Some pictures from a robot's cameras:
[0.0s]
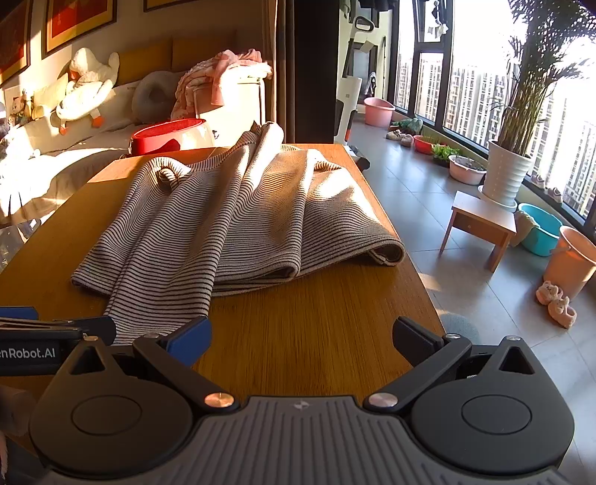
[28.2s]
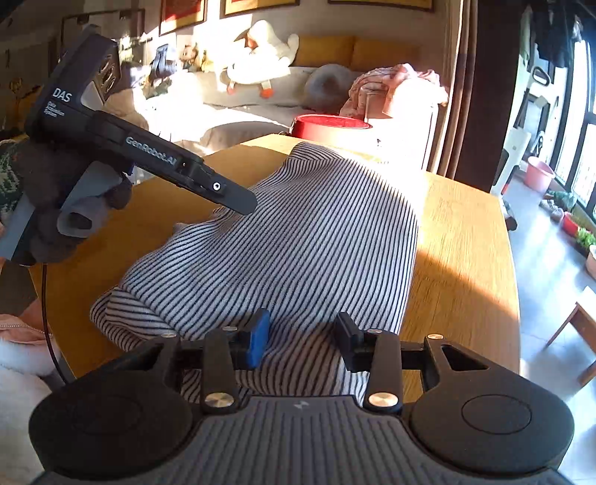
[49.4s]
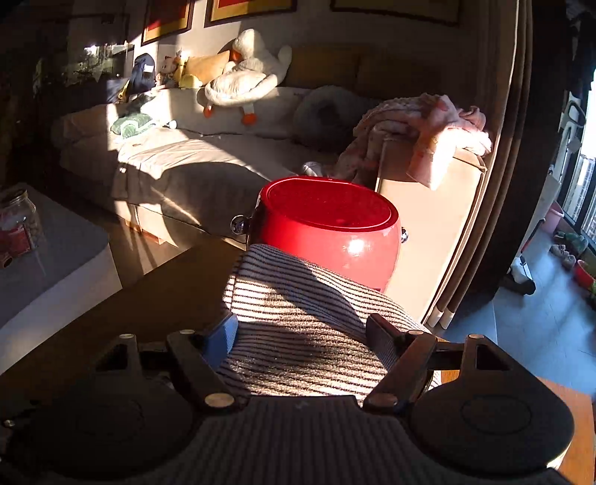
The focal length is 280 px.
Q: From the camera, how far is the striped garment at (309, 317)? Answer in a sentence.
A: In camera coordinates, the striped garment at (309, 317) has a depth of 13.5 cm.
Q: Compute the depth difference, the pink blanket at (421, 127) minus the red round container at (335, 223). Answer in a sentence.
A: Seen from the camera, the pink blanket at (421, 127) lies further off than the red round container at (335, 223) by about 15.0 cm.
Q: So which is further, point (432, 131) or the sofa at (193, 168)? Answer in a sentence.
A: Comparing point (432, 131) with the sofa at (193, 168), the object at greater depth is the sofa at (193, 168).
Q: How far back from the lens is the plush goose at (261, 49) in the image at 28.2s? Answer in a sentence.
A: The z-distance from the camera to the plush goose at (261, 49) in the image at 28.2s is 154.4 cm.
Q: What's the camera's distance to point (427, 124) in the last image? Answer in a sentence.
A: Point (427, 124) in the last image sits 49.6 cm from the camera.
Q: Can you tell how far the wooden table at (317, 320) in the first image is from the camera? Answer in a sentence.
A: The estimated depth of the wooden table at (317, 320) in the first image from the camera is 20.0 cm.
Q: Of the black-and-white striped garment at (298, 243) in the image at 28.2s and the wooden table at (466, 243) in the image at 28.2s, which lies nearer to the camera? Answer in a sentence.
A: Of the two, the black-and-white striped garment at (298, 243) in the image at 28.2s and the wooden table at (466, 243) in the image at 28.2s, the one nearest the camera is the black-and-white striped garment.
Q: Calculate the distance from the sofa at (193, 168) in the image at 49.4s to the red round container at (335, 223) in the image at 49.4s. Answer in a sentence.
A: Taking depth into account, the sofa at (193, 168) in the image at 49.4s and the red round container at (335, 223) in the image at 49.4s are 71.2 cm apart.
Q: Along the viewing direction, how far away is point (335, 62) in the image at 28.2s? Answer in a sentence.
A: The distance between the lens and point (335, 62) in the image at 28.2s is 141.5 cm.
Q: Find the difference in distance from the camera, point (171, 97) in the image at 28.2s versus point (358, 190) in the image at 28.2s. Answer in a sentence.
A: The camera's distance to point (171, 97) in the image at 28.2s is greater than its distance to point (358, 190) in the image at 28.2s by 141.4 cm.
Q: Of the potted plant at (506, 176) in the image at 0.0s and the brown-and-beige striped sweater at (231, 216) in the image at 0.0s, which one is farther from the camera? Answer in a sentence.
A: Measured from the camera, the farther of the brown-and-beige striped sweater at (231, 216) in the image at 0.0s and the potted plant at (506, 176) in the image at 0.0s is the potted plant.
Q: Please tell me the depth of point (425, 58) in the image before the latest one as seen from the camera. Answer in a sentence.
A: The range from the camera to point (425, 58) in the image before the latest one is 120.8 cm.
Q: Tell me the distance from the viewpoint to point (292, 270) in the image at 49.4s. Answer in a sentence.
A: From the lens, point (292, 270) in the image at 49.4s is about 15.7 cm away.
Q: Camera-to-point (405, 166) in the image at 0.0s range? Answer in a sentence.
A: Along the camera's viewing axis, point (405, 166) in the image at 0.0s is 202.1 cm out.
